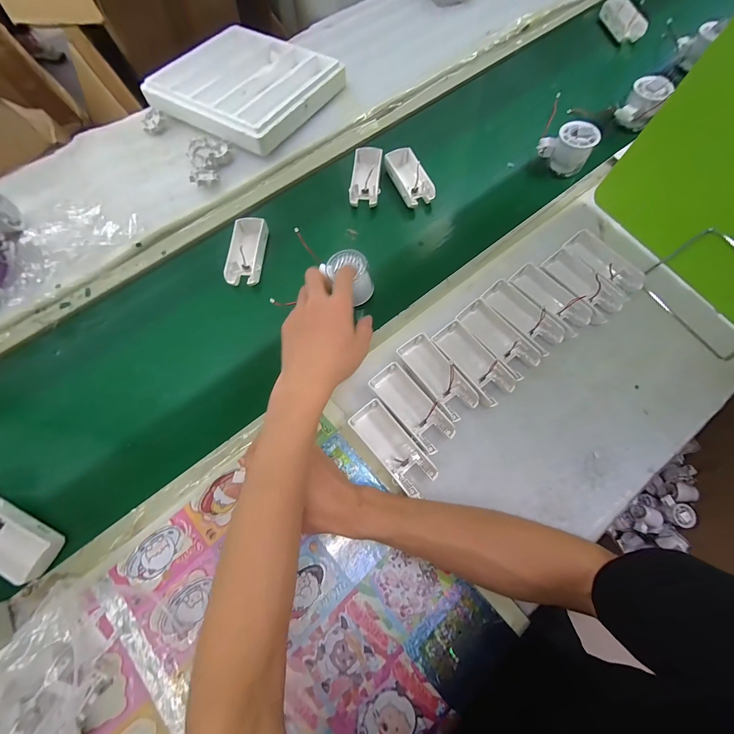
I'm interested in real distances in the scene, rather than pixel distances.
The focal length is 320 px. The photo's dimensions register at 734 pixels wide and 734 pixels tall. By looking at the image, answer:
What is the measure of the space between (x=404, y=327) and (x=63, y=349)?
0.476m

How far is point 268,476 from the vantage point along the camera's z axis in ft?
0.792

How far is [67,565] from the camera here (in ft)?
1.127

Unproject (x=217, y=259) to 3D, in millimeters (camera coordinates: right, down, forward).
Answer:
(-232, -167, 492)

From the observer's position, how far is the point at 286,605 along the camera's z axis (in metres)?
0.237

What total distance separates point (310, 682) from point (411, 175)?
674 millimetres

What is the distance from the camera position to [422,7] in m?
0.679

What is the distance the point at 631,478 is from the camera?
35.5 centimetres

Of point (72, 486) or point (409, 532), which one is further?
point (72, 486)

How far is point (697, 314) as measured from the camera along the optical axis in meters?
0.414

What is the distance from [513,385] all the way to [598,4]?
0.897m

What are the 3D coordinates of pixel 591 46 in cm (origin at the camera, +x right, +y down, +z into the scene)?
(47.3, -67.5, 66.7)

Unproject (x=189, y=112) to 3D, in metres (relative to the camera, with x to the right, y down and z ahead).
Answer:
(-0.297, -0.425, 0.530)

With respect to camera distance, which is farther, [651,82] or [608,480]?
[651,82]

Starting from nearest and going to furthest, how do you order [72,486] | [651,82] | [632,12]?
[72,486] < [651,82] < [632,12]

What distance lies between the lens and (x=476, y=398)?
0.373m

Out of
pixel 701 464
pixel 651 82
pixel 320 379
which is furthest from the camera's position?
pixel 701 464

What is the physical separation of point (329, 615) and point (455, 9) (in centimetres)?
109.7

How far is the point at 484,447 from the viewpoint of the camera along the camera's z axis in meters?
0.373

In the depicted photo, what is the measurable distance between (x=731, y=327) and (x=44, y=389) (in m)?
0.916

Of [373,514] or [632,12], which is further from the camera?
[632,12]

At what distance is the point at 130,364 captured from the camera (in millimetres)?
451

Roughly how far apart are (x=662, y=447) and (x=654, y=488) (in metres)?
0.711
